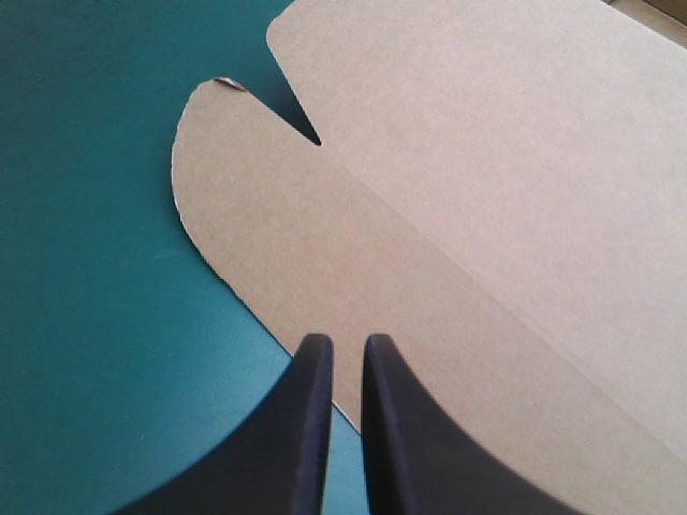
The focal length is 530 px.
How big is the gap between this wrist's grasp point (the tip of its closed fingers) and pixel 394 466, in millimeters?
52

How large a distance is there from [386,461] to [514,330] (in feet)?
0.698

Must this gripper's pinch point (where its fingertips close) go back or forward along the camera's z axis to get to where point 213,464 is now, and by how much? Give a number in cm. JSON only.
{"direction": "back", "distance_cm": 5.2}

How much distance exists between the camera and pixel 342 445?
0.268 metres

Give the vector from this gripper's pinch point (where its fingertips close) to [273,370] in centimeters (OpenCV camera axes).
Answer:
(-3.9, 4.2, 16.3)

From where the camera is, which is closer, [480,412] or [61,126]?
[480,412]

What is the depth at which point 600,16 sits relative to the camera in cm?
31.4

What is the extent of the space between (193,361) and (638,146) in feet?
0.870

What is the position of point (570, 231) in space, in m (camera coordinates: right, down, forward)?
(0.121, -0.001, 0.282)

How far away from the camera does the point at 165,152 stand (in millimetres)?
359

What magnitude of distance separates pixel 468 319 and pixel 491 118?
11.9cm

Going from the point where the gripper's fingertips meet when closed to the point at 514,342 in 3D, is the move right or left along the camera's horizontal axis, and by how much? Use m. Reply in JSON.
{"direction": "right", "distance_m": 0.086}

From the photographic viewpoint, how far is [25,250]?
31.5 centimetres

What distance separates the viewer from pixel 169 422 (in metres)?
0.270

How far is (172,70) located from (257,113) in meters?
0.098

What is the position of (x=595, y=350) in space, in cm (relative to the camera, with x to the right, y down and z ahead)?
(12.3, 5.8, 26.1)

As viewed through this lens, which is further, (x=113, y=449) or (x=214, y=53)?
(x=214, y=53)

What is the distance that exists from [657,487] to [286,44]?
324 mm

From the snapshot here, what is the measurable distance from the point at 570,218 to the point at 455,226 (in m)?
0.060

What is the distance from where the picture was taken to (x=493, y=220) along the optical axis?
0.296 metres

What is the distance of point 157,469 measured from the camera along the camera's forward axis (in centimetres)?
25.8

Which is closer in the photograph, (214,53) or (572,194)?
(572,194)

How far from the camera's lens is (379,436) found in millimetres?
87

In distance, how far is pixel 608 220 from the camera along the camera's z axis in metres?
0.280

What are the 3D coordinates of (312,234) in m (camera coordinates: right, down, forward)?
(-0.017, 0.001, 0.313)
